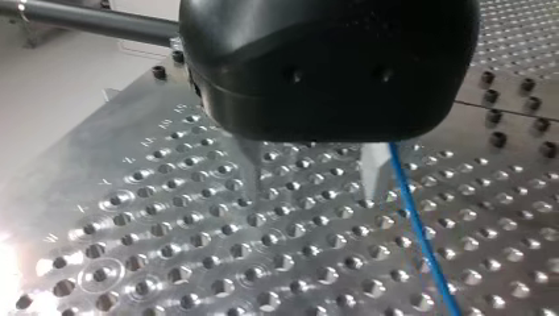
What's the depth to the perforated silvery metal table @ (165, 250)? 17.6 cm
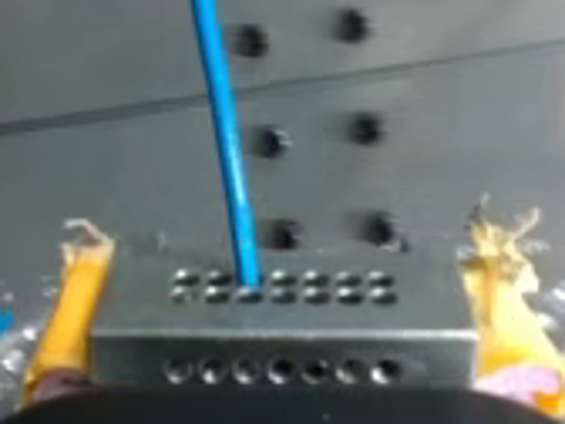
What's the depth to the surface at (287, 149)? 31.0 cm
